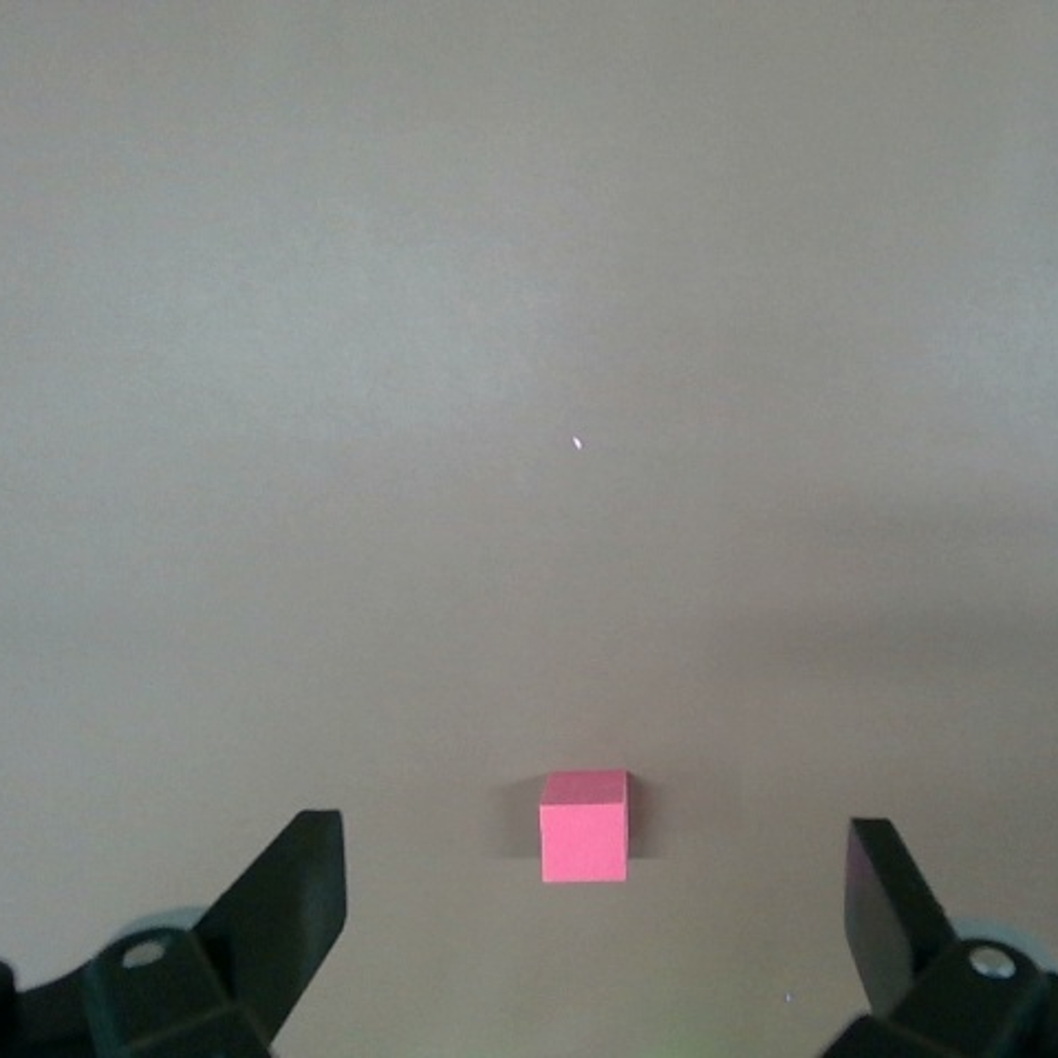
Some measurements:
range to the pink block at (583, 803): 0.614 metres
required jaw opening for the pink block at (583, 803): 0.062 metres
